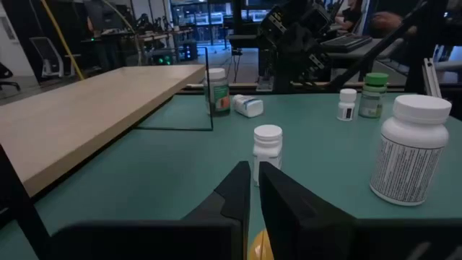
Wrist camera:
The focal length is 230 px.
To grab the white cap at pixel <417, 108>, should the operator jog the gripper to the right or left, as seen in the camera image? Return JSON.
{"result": "right"}

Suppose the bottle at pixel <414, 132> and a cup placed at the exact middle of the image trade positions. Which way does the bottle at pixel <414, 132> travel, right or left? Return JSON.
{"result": "left"}

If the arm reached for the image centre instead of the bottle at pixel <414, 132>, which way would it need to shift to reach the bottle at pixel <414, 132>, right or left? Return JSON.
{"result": "right"}

